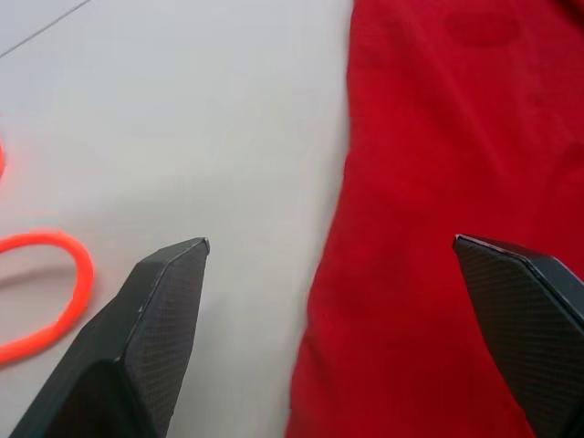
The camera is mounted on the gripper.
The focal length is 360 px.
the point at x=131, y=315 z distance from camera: 6 cm
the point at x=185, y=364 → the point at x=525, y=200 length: 13 cm
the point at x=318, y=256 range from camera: 13 cm
